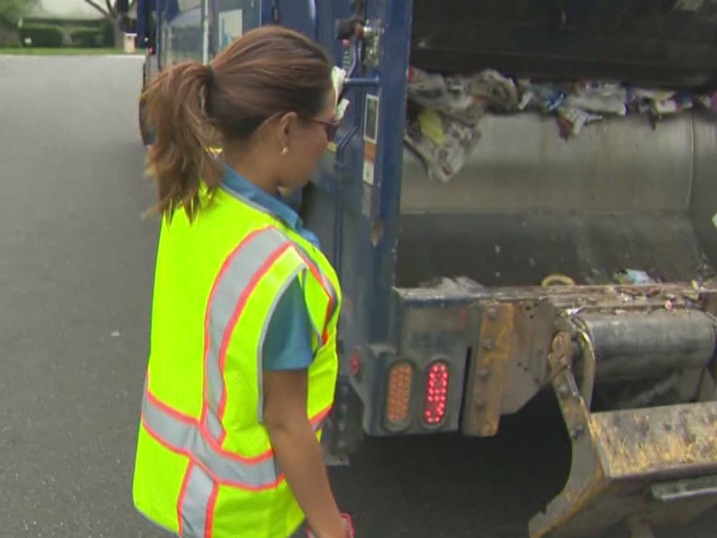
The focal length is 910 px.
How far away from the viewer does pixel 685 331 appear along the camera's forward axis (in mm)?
2616

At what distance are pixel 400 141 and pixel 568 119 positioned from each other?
1.89 metres

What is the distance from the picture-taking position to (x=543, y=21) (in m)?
3.90

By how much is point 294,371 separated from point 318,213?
1896 millimetres

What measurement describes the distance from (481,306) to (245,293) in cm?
126

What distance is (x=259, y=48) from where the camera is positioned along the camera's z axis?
1.61 meters

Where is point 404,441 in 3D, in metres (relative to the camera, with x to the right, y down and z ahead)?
(0.20, 0.75, 3.99)

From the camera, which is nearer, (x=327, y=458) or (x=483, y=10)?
(x=327, y=458)

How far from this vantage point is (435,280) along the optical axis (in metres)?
3.73

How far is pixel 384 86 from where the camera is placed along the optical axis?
2563 millimetres

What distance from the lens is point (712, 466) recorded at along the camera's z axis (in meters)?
2.39

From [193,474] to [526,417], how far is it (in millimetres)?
2774

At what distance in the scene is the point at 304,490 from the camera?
162 cm

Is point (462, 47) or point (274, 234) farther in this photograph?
point (462, 47)

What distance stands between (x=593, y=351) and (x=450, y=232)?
1.61m

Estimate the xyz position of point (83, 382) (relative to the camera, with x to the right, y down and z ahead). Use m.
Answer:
(-1.36, 0.56, 4.55)

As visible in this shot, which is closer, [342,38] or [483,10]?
[342,38]

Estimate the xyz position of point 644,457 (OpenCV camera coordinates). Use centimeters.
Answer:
(74, 49, 235)

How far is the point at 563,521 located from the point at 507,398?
0.44 metres

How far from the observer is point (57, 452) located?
382 cm

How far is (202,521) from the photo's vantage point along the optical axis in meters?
1.67

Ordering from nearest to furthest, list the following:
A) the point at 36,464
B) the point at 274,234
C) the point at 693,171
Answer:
1. the point at 274,234
2. the point at 36,464
3. the point at 693,171

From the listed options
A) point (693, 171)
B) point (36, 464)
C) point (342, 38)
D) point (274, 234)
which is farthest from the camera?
point (693, 171)
